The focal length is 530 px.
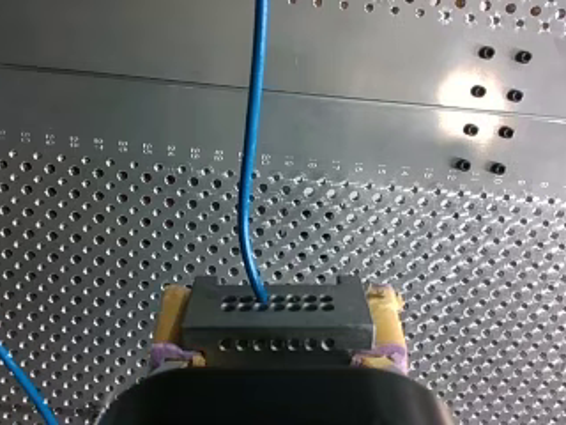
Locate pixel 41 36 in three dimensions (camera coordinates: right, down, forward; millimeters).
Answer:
(-192, -140, 425)

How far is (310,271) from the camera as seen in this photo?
0.488 meters

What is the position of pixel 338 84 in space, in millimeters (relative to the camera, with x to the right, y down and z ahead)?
(46, -105, 442)

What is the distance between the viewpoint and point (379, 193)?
1.539 feet

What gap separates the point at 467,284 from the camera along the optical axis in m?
0.495

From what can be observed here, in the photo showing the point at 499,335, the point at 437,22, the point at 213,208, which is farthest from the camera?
the point at 499,335

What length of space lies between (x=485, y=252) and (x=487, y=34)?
0.614 ft

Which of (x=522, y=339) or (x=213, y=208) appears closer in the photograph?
(x=213, y=208)

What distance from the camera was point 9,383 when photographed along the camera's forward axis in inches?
20.01

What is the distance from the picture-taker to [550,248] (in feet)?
1.599

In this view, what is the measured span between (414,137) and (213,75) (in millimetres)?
176

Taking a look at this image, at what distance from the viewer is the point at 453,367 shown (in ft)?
1.704

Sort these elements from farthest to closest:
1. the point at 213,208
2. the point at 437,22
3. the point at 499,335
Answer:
the point at 499,335 > the point at 213,208 > the point at 437,22

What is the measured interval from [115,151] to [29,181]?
80 mm

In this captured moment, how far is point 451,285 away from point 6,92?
0.421 meters

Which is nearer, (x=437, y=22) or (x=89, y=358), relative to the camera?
(x=437, y=22)

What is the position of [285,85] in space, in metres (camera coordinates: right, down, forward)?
(0.002, -0.104, 0.441)

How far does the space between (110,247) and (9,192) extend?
96mm

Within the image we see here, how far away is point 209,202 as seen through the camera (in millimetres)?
467

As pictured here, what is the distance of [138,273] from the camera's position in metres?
0.483

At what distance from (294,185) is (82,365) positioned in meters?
0.268

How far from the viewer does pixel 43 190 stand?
459 millimetres

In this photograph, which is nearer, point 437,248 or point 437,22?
point 437,22
